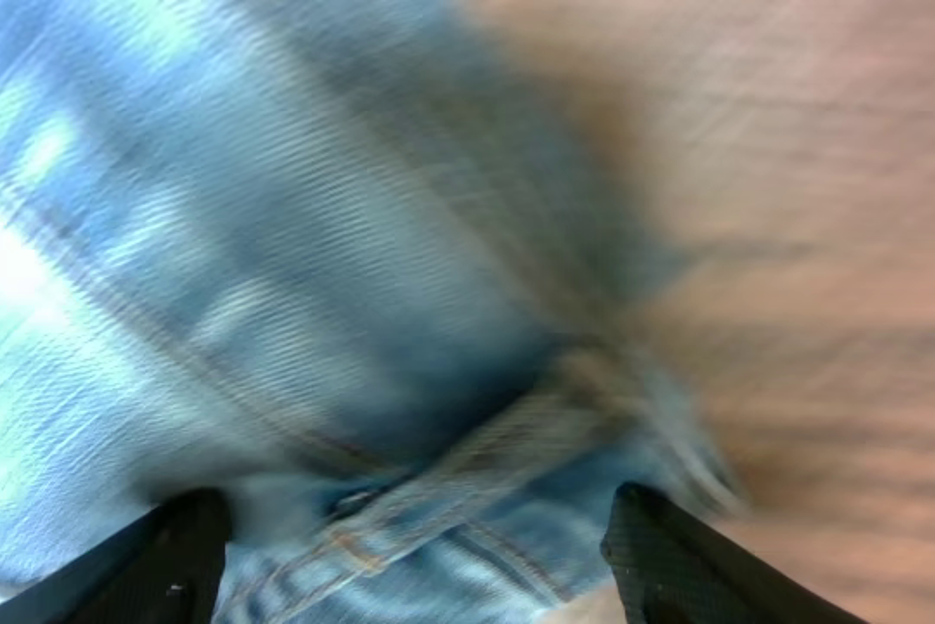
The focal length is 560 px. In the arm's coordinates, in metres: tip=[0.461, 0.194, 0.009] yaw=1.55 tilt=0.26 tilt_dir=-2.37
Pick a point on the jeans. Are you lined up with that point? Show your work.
Jeans: at (258, 248)
Going straight down, the gripper lands at: (425, 487)
Error right in the picture ≈ -0.031 m
Error up in the picture ≈ 0.042 m
Picture right, in the arm's axes = (cos(yaw), sin(yaw)) = (cos(1.55), sin(1.55)) = (0.021, 1.000)
Picture up, in the arm's axes = (-sin(yaw), cos(yaw)) = (-1.000, 0.021)
Move = error right · picture right + error up · picture up = -0.031 · (0.021, 1.000) + 0.042 · (-1.000, 0.021) = (-0.043, -0.030) m
Goal = tip + move = (0.461, 0.194) + (-0.043, -0.030) = (0.418, 0.164) m
Length of the move = √((-0.043)² + (-0.030)²) = 0.052 m
Lined up (within 0.02 m)? 0.052 ≥ 0.02, so no
